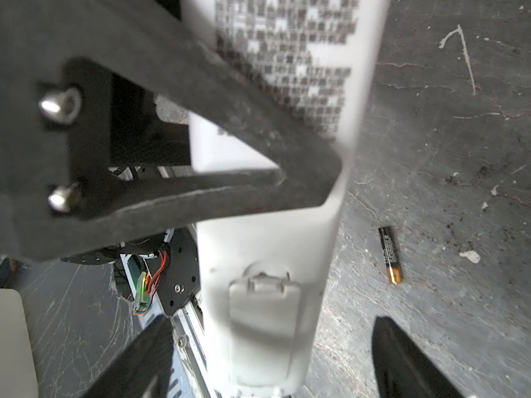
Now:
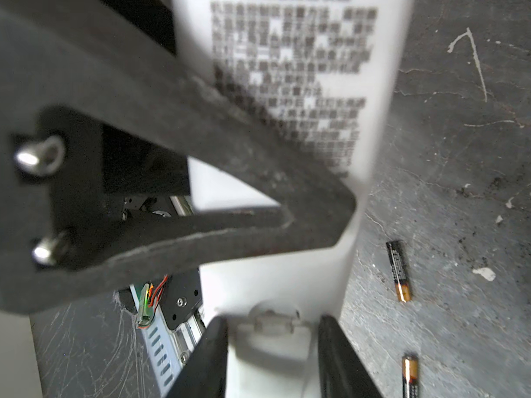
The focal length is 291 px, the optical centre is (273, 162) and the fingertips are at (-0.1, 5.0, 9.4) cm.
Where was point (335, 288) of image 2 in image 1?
[322, 250]
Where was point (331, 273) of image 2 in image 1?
[319, 235]
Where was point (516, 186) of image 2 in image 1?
[500, 174]
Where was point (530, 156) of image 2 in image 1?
[514, 146]
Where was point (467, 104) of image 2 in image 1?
[456, 97]
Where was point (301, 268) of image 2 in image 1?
[291, 231]
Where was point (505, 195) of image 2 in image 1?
[490, 183]
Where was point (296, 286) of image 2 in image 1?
[287, 248]
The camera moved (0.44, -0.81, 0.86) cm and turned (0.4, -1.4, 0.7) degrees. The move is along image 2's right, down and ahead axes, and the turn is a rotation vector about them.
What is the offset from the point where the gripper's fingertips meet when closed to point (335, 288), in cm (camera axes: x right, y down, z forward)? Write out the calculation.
Same point in image 1: (322, 250)
Lens distortion: small
Corrected for the turn = (322, 250) rotated by (-0.4, 1.4, -0.7) degrees = (331, 252)
Shift in y = 252 - 288 = -36 px
Pixels from centre = 252 - 162 = 90 px
Depth = (focal length * move down - pixels from centre * move ahead) / shift = (291 * (-0.81) - 90 * 0.86) / (-36) = (-235.71 - 77.4) / (-36) = -313.11 / (-36) = 8.7 cm
Right of the camera ~ 1.9 cm
Down from the camera ~ 3.5 cm
From the fingertips = (right, down, depth) - fingertips = (1.9, 3.5, 8.7) - (-0.1, 5.0, 9.4) = (2.0, -1.5, -0.7) cm
Is that point where the fingertips would close? maybe
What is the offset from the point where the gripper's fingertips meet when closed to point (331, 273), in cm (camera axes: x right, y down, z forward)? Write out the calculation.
Same point in image 1: (319, 235)
Lens distortion: small
Corrected for the turn = (319, 235) rotated by (-0.4, 1.4, -0.7) degrees = (327, 237)
Shift in y = 237 - 273 = -36 px
Pixels from centre = 237 - 162 = 75 px
Depth = (focal length * move down - pixels from centre * move ahead) / shift = (291 * (-0.81) - 75 * 0.86) / (-36) = (-235.71 - 64.5) / (-36) = -300.21 / (-36) = 8.3 cm
Right of the camera ~ 1.7 cm
Down from the camera ~ 3.0 cm
From the fingertips = (right, down, depth) - fingertips = (1.7, 3.0, 8.3) - (-0.1, 5.0, 9.4) = (1.8, -2.0, -1.1) cm
Is that point where the fingertips would close? no
